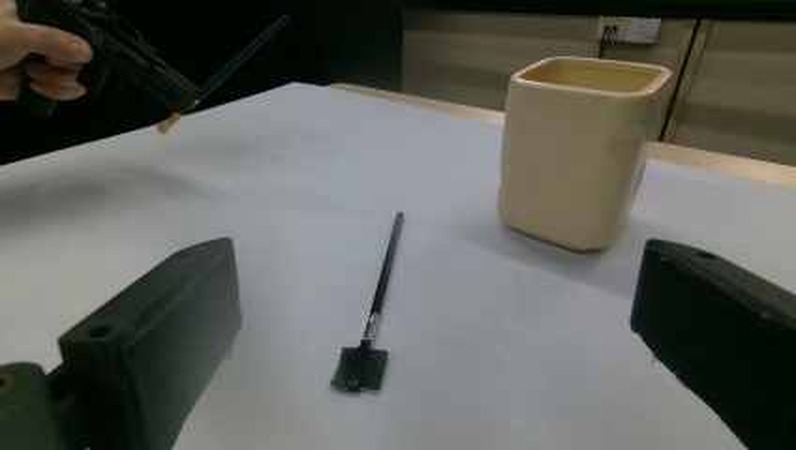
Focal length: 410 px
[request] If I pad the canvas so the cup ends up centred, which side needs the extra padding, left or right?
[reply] right
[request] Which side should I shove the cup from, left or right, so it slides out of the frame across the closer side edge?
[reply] left
